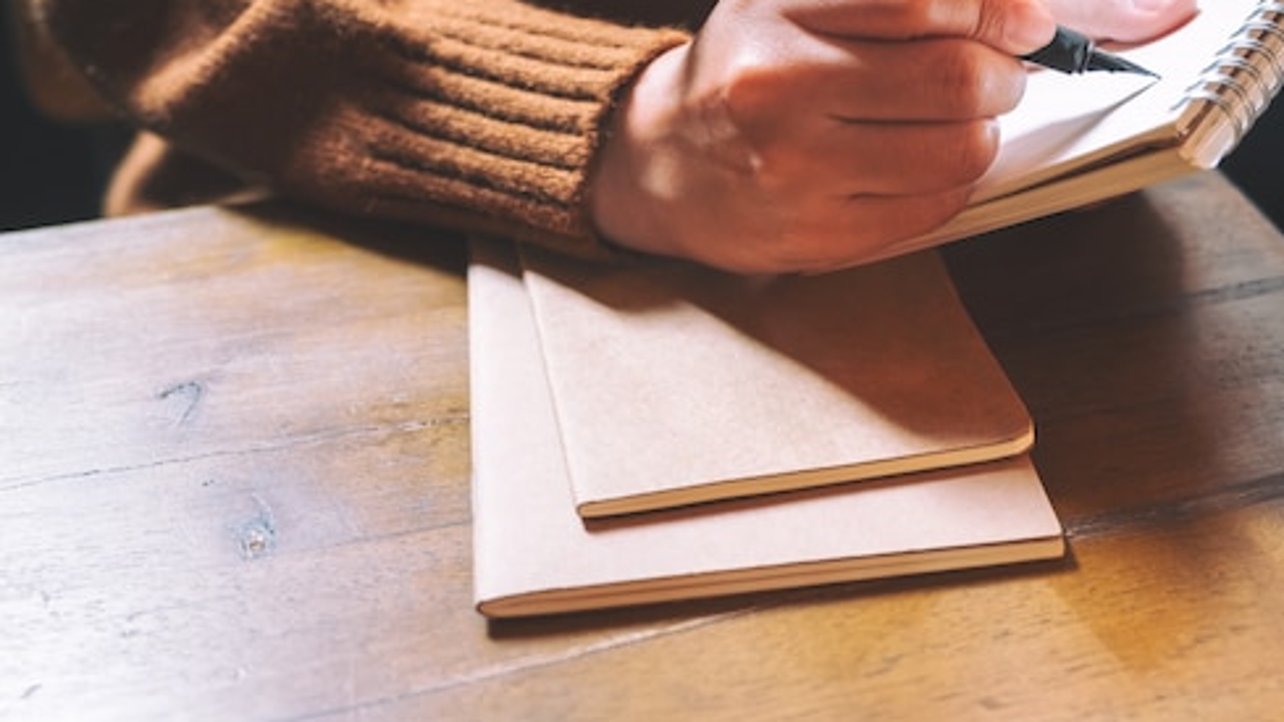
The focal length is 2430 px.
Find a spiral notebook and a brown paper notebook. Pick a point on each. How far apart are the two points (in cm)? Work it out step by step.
Spiral notebook: pixel (1164, 108), depth ≈ 48.5 cm
Brown paper notebook: pixel (697, 536), depth ≈ 47.9 cm
Offset in the image plane ≈ 12.6 cm
Depth offset = 48.5 - 47.9 = 0.6 cm
Straight-line distance = √(offset in the image plane² + depth offset²) = √(12.6² + 0.6²) = 12.6 cm
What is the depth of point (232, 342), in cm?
54.6
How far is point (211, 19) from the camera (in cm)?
58.0
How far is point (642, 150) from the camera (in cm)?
54.2
